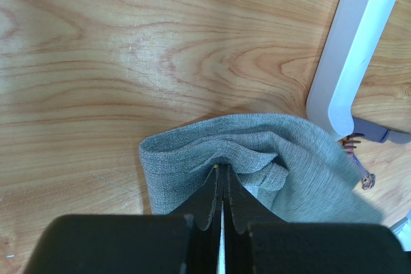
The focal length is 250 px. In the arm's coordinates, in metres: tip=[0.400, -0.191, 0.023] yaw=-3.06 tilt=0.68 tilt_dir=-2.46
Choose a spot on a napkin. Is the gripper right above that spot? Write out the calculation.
Napkin: at (263, 146)
Where the gripper would land: (212, 161)
Offset right in the image ≈ 0.021 m
Offset up in the image ≈ 0.015 m
Image right, in the arm's axes = (cos(yaw), sin(yaw)) = (cos(-3.06), sin(-3.06)) = (-0.997, -0.082)
Image up, in the arm's axes = (-sin(yaw), cos(yaw)) = (0.082, -0.997)
Move = offset right × image right + offset up × image up = 0.021 × (-0.997, -0.082) + 0.015 × (0.082, -0.997) = (-0.020, -0.017) m
New position = tip + move = (0.400, -0.191) + (-0.020, -0.017) = (0.380, -0.208) m
Length of the move = √((-0.020)² + (-0.017)²) = 0.026 m
Lined up (within 0.02 m)? 0.026 ≥ 0.02, so no
